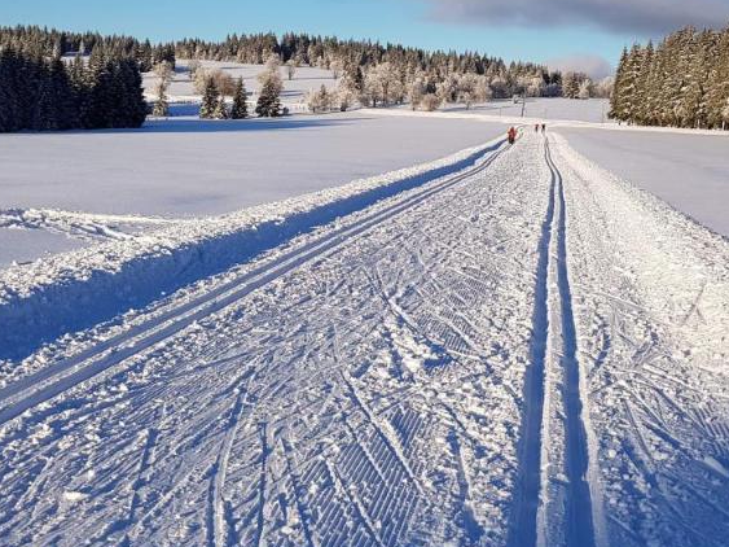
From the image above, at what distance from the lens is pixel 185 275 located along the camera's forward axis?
9997mm

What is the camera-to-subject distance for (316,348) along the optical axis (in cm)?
717

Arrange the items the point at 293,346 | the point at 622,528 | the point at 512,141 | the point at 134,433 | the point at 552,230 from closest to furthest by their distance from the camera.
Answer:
the point at 622,528, the point at 134,433, the point at 293,346, the point at 552,230, the point at 512,141

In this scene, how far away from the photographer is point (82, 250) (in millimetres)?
10677

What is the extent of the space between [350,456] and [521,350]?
269cm

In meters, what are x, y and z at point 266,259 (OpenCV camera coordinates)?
(-1.46, -0.26, 11.00)

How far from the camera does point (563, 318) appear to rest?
8.25 metres

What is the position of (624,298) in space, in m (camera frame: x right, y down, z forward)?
(3.34, 0.29, 9.15)

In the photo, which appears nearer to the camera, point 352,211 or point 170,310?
point 170,310

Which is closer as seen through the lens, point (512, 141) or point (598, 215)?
point (598, 215)

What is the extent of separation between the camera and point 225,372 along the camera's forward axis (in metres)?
6.47

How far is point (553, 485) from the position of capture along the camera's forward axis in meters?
4.68

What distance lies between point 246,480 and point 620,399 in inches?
123

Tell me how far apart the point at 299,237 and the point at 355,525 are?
8.96 meters

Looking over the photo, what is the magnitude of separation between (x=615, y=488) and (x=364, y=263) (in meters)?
6.68

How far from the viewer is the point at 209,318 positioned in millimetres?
8027

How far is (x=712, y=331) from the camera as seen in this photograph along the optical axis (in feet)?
25.4

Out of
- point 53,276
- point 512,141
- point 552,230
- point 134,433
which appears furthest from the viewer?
point 512,141

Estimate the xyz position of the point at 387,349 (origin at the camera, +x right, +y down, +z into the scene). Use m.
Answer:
(0.25, 0.70, 7.16)

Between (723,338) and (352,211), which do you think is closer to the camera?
(723,338)

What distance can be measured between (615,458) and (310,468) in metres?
2.05

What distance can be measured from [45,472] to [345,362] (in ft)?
9.03

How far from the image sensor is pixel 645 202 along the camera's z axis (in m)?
17.9
